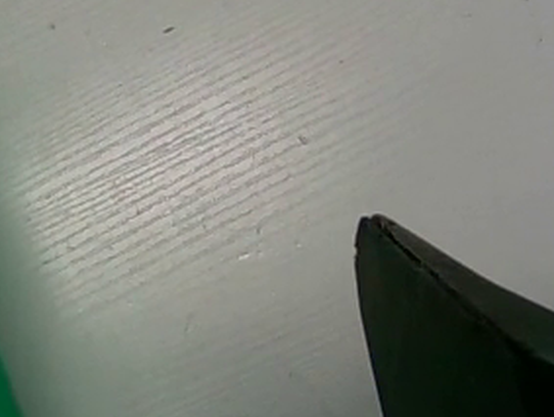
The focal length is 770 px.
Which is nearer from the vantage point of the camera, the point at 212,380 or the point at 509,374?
the point at 509,374

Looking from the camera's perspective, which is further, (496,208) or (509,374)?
(496,208)

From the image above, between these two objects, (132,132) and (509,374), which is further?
(132,132)

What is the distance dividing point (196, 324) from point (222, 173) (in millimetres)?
62

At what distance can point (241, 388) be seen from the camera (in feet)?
1.013

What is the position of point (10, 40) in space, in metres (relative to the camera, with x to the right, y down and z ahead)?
(-0.117, -0.074, 0.322)

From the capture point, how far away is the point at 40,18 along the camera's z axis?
32.3cm

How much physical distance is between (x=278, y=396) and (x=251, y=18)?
154 millimetres

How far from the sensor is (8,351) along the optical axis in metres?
0.313

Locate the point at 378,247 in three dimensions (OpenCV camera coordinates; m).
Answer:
(0.017, 0.007, 0.137)

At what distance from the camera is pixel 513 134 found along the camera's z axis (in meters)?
0.313

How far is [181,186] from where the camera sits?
31.5 centimetres

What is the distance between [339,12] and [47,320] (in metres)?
0.176

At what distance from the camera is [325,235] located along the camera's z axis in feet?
1.023

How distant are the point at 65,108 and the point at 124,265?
72 mm

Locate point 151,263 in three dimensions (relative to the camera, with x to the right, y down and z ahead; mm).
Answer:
(-52, 22, 313)

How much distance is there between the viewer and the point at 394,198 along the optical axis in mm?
312

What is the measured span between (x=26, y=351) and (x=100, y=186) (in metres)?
0.075

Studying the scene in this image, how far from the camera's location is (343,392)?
307mm

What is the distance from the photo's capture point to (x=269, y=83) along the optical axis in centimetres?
31.7

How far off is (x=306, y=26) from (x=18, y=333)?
0.175 metres
